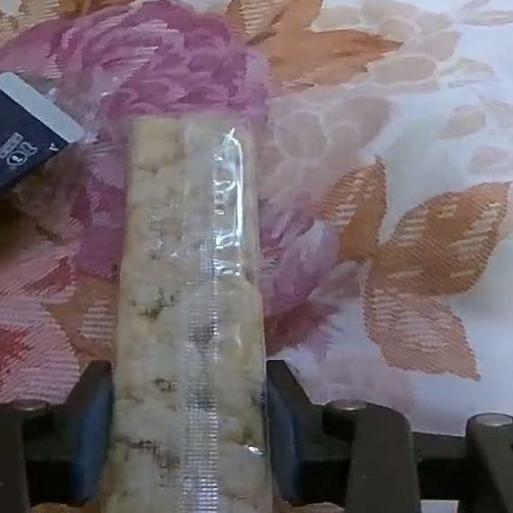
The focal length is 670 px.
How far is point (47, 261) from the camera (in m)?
0.20
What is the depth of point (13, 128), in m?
0.21
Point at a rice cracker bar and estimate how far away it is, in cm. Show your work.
Position in the image: (187, 282)
Edge pixels: (115, 339), (264, 336)
Span in pixels = √((264 - 115)² + (339 - 336)²) = 149 px
True span ≈ 3.0 cm
Distance from the camera = focal length × true span / span in pixels = 670 × 3.0 / 149 = 13.5 cm
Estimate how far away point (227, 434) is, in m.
0.12
